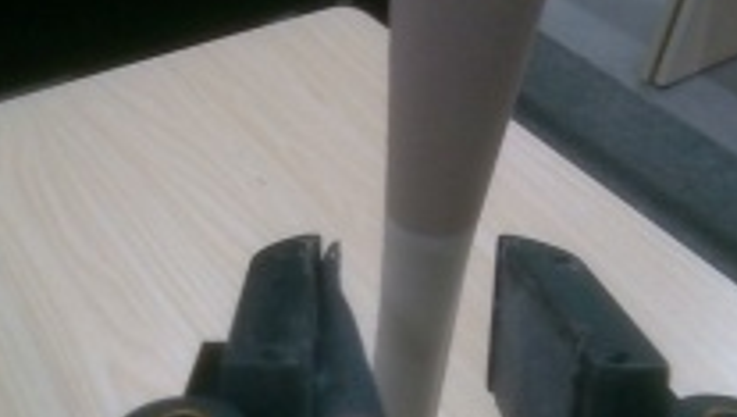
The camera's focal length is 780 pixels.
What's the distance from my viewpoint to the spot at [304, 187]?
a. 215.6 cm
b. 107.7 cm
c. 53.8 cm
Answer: c.
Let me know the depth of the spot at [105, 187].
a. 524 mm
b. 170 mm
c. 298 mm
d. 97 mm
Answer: a.
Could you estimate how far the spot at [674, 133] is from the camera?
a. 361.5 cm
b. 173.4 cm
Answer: b.
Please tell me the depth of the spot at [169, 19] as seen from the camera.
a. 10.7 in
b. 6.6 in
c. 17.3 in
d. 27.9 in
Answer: d.
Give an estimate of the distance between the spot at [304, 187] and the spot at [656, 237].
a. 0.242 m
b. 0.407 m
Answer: a.
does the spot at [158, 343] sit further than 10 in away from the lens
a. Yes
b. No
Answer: a.
